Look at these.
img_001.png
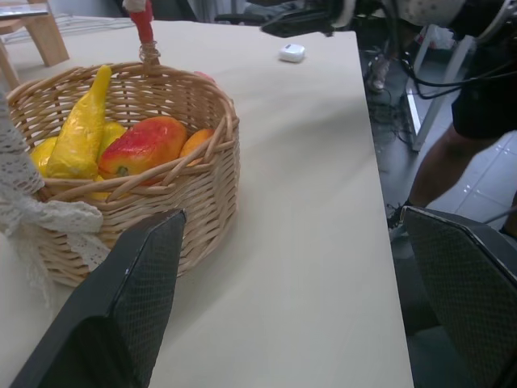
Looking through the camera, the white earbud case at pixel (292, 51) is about 61.4 cm away.
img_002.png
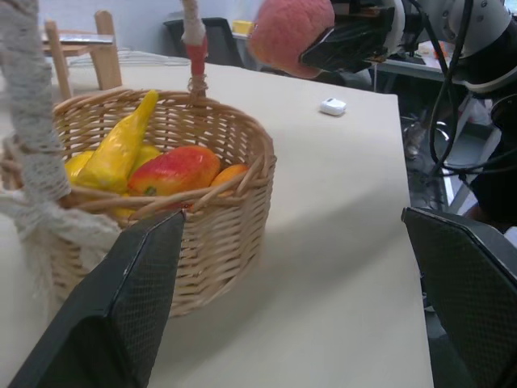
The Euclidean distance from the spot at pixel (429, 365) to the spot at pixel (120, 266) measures 23.5 cm.
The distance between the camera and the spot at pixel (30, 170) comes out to 13.7 cm.
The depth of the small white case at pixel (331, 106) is 63.8 cm.
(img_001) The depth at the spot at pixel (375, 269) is 26.0 cm.
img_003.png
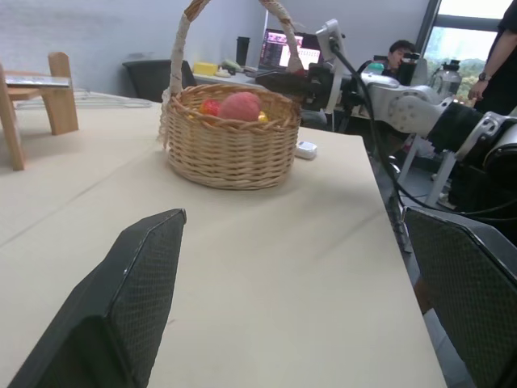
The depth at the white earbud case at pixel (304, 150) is 55.9 cm.
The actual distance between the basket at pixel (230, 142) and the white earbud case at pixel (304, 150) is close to 22.1 cm.
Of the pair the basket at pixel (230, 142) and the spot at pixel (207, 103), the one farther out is the spot at pixel (207, 103).
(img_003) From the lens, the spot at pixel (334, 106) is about 41.0 cm away.
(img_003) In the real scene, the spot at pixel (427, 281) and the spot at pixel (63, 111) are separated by 60.2 cm, point to point.
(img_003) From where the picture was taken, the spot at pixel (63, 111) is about 52.9 cm away.
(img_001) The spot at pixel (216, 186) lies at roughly 21.5 cm from the camera.
